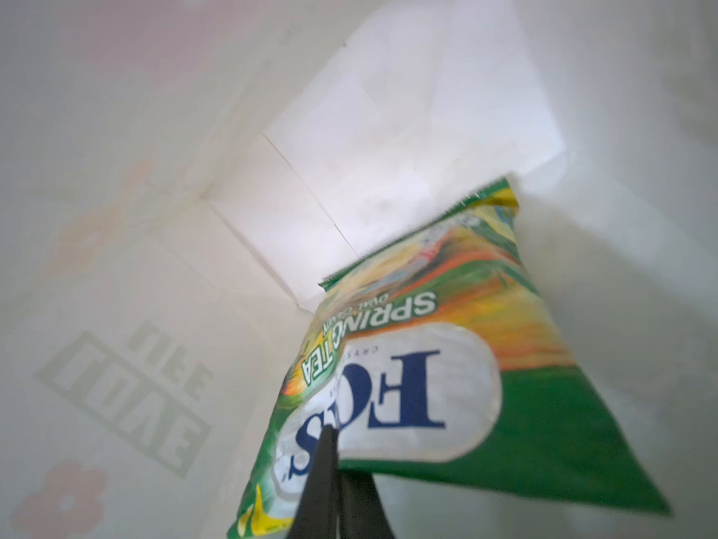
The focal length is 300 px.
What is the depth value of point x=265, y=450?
Depth: 131 mm.
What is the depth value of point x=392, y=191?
Depth: 194 mm.
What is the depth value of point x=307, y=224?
Depth: 225 mm.
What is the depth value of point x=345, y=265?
Depth: 223 mm.
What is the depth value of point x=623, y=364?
Depth: 139 mm.
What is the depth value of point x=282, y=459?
Depth: 116 mm.
